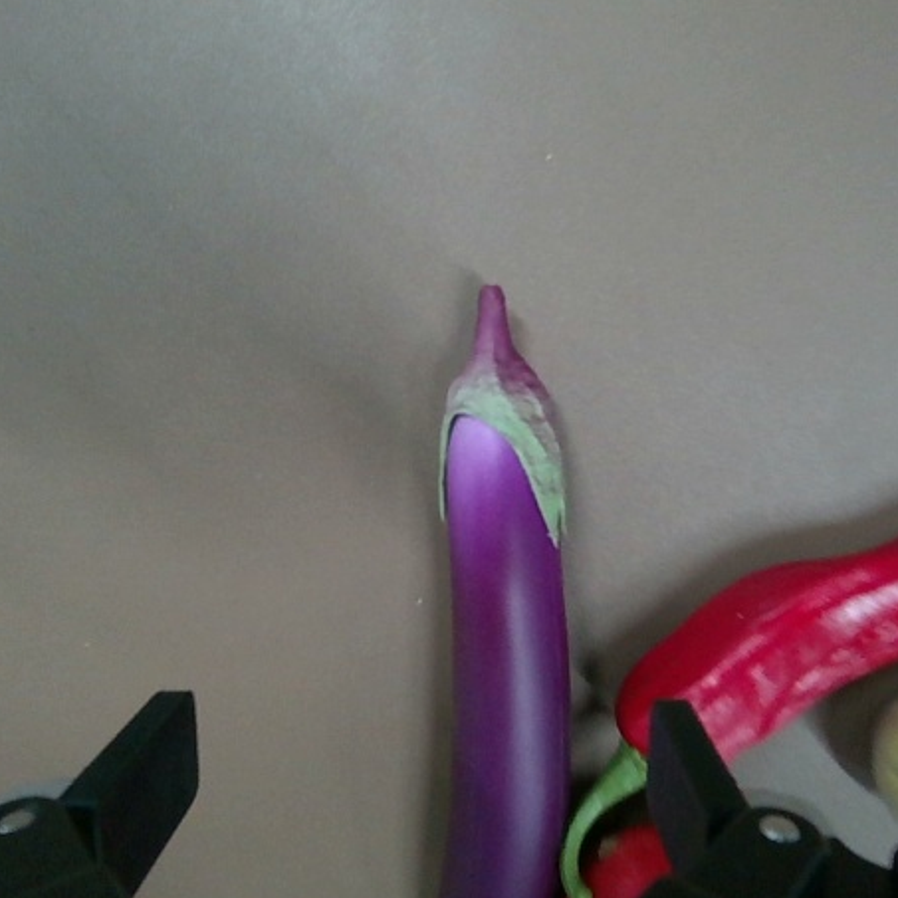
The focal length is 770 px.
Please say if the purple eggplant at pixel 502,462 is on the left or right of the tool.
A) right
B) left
A)
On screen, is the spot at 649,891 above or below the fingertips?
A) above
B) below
B)
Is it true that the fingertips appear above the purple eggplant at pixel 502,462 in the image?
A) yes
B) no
B)
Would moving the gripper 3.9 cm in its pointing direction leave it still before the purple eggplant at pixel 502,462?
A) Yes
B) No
A)
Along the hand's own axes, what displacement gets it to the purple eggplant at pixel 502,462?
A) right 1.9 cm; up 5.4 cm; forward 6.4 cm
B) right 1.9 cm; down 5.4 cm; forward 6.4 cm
A)
